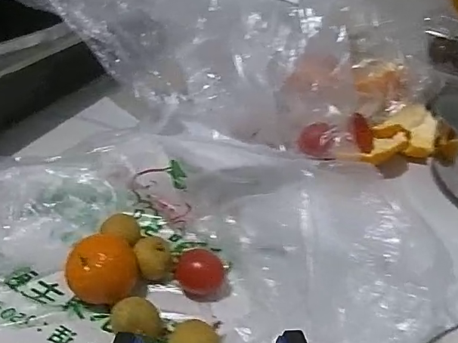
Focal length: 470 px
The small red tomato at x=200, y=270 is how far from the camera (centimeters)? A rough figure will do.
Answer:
25
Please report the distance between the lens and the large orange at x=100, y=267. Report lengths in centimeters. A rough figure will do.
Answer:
24
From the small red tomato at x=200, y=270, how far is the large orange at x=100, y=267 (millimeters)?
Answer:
55
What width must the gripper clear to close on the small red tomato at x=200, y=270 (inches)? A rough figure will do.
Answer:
1
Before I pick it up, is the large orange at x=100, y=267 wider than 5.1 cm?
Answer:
no
